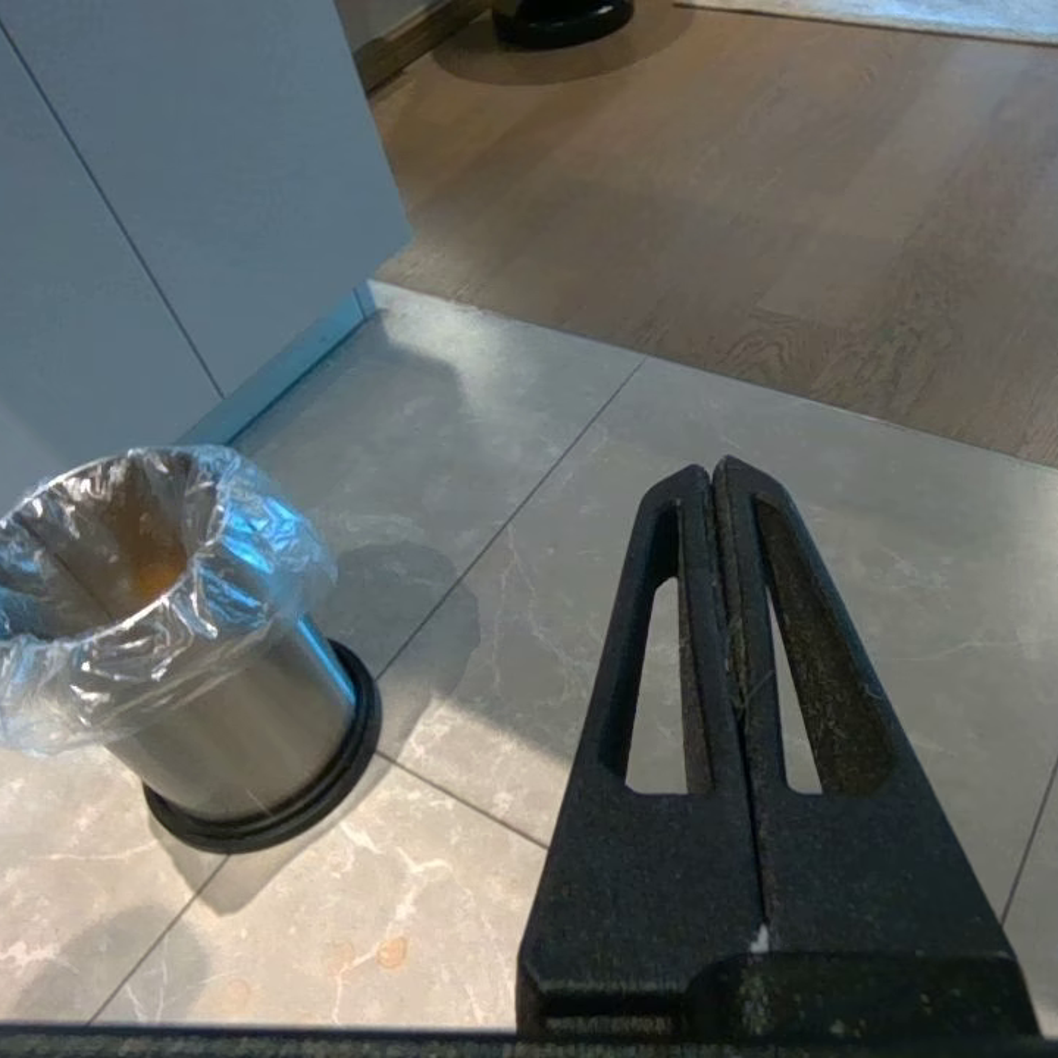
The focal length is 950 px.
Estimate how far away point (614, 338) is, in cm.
120.4
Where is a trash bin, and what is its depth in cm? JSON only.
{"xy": [178, 661], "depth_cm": 62.5}
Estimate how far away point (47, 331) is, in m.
0.880
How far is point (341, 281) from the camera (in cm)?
114.9
